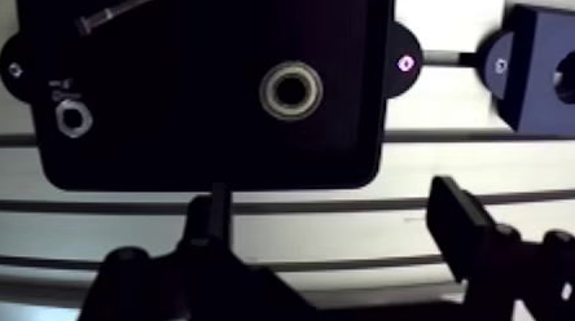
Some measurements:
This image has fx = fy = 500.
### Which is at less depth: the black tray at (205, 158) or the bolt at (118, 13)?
the bolt

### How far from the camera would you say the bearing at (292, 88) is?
270mm

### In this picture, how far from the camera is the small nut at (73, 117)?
269mm

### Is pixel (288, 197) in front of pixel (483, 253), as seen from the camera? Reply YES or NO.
NO

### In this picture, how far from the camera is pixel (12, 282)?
333mm

